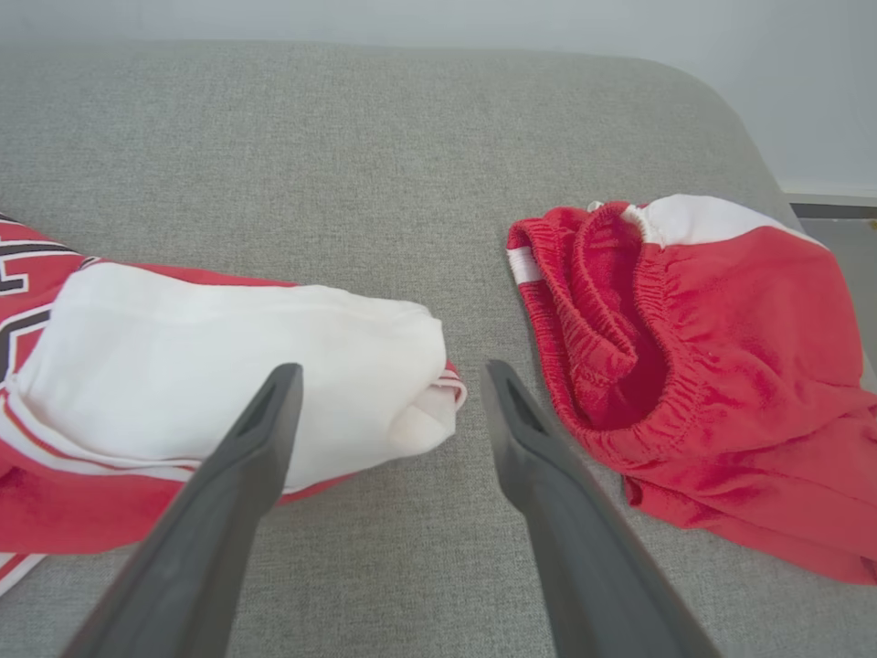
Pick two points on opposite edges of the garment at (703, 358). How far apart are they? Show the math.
True span ≈ 16.0 cm
Edge pixels: (656, 201), (761, 549)
Span in the image = √((761 − 656)² + (549 − 201)²) = 363 px
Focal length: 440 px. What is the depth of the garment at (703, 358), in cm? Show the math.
Distance from the camera = focal length × true span / span in the image = 440 × 16.0 / 363 = 19.4 cm
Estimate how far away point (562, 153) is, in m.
0.266
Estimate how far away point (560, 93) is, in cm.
29.6
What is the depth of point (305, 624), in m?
0.161
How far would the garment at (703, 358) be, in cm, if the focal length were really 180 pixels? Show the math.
Distance from the camera = focal length × true span / span in the image = 180 × 16.0 / 363 = 7.9 cm
